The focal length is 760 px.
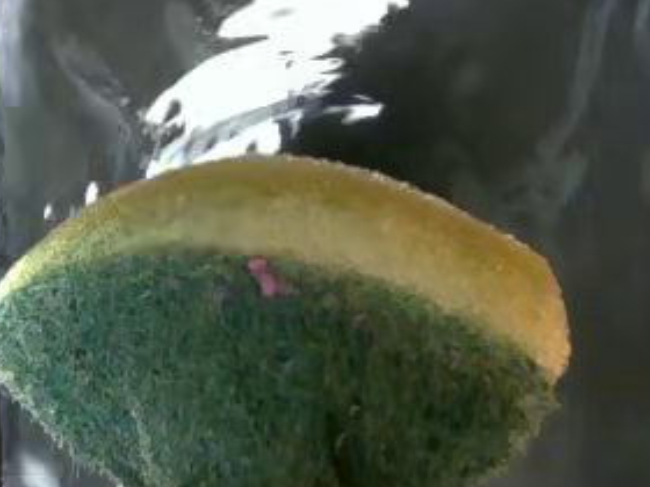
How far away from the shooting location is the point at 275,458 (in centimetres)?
7.5

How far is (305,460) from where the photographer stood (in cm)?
7.5

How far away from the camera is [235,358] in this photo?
0.246ft

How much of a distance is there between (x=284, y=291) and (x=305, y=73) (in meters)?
0.102

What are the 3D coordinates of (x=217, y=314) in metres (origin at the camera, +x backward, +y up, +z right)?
(-0.075, -0.007, -0.011)

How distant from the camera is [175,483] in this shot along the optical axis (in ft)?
0.251

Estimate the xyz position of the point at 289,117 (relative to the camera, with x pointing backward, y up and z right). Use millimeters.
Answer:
(-169, 29, -9)

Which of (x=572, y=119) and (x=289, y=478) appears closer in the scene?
(x=289, y=478)

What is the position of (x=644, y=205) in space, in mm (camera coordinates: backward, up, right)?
(-169, 8, 68)

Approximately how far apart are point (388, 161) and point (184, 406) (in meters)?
0.104

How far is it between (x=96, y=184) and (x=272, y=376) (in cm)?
11.5

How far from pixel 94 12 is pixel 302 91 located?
0.051 meters

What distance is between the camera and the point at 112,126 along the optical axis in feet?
0.564

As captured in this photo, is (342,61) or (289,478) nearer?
(289,478)

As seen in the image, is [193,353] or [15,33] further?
[15,33]

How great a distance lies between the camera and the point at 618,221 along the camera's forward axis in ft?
0.558

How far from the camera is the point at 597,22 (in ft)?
0.529

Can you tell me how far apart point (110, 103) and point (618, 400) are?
0.445ft

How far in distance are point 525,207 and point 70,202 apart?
0.105 metres

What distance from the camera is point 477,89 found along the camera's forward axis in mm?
166

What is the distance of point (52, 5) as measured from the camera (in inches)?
6.57
